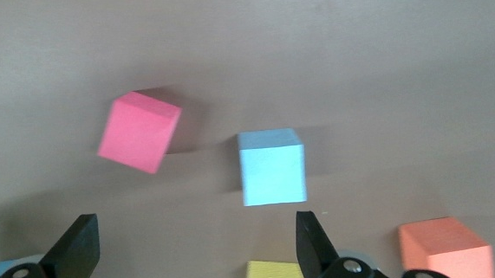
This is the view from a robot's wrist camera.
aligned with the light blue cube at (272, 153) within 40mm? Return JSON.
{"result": false}
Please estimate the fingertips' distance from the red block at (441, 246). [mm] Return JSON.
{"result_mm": 326}
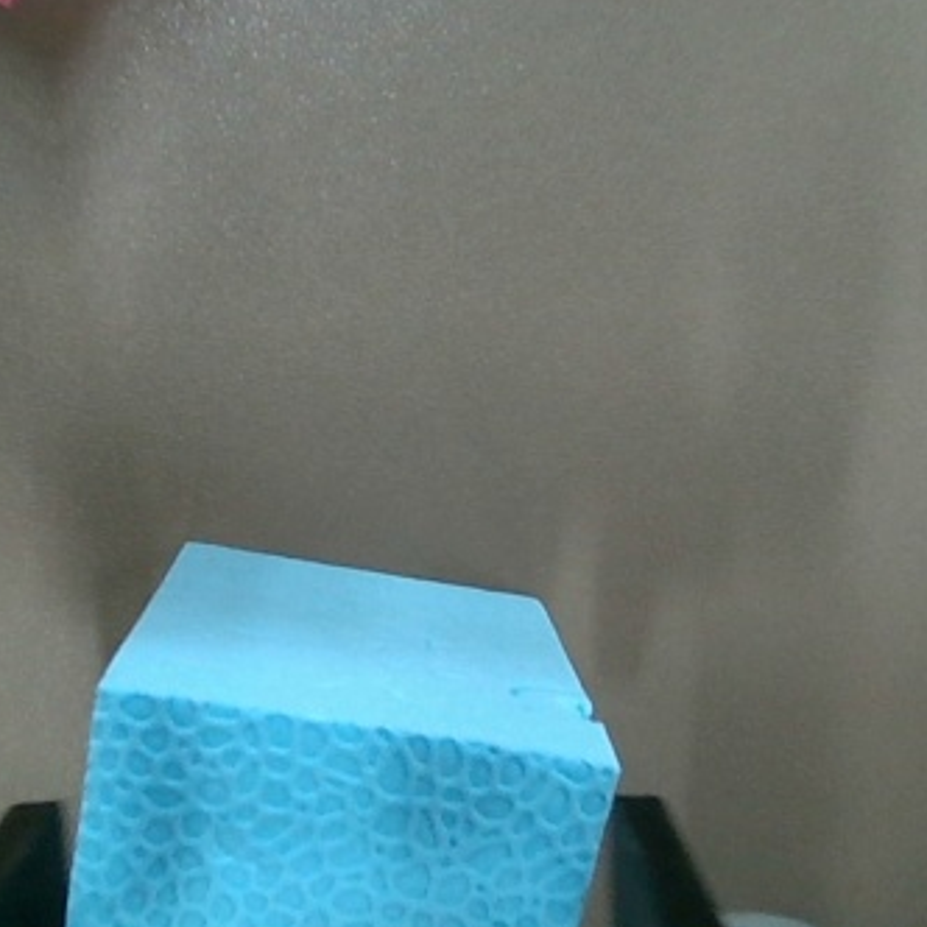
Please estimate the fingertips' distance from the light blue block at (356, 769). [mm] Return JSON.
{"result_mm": 54}
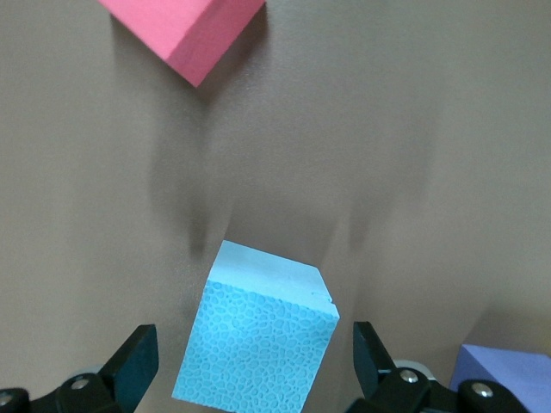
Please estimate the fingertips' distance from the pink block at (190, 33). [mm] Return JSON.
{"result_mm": 134}
